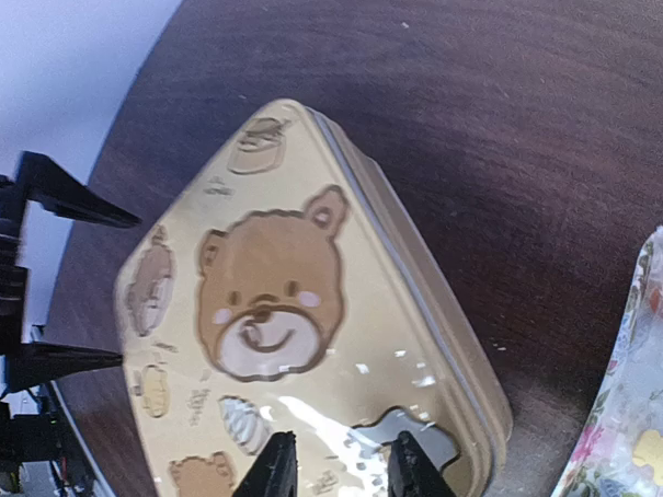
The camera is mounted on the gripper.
Depth of the spot at x=127, y=245 minus depth of the spot at x=270, y=217 in metres? Tell me briefly.
by 0.183 meters

how far apart the spot at x=270, y=217 and the spot at x=56, y=270
(Unit: metres) Tell me briefly.
roughly 0.509 meters

In terms of distance to the camera, which is greater: the spot at x=86, y=277 or the spot at x=431, y=8? Tell me briefly.
The spot at x=86, y=277 lies farther out.

What is the range offset of the spot at x=56, y=270 behind the spot at x=539, y=184 in metres? Tell me briefly.
Close to 0.305 meters.

What's the camera's distance to the spot at x=237, y=250 in metres? Tell me briefly.
Approximately 0.156 meters.

